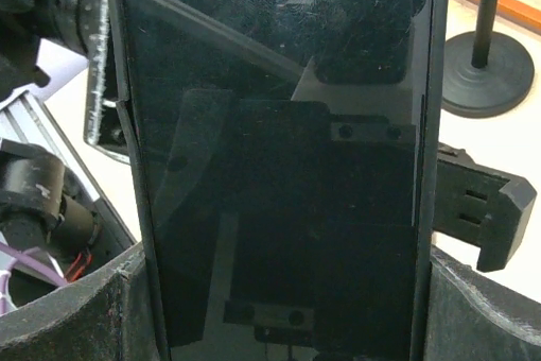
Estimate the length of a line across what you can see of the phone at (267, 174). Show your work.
Real size ≈ 7.1 cm
Edges: (134, 174), (434, 174)
Size in the image = 434 - 134 = 300 px
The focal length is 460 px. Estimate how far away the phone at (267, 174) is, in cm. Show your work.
Depth = focal length * real size / size in the image = 460 * 7.1 / 300 = 10.9 cm
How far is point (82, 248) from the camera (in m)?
0.52
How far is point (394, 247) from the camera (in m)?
0.11
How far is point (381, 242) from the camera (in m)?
0.11
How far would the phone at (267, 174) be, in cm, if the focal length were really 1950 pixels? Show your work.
Depth = focal length * real size / size in the image = 1950 * 7.1 / 300 = 46.1 cm
